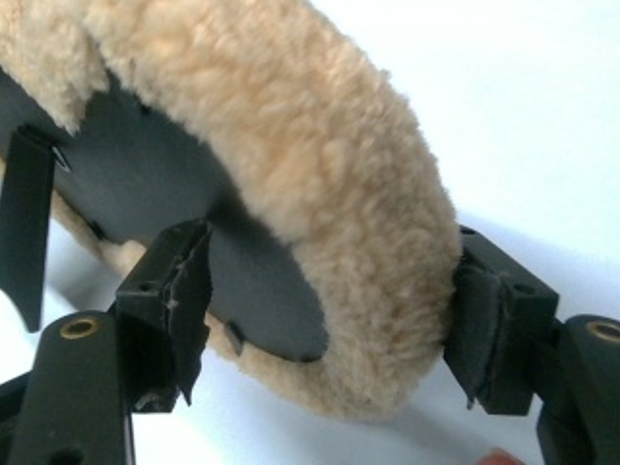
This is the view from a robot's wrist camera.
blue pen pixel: Not in frame.
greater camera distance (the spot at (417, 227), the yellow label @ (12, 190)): Not found.
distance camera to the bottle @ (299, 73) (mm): Not in frame.
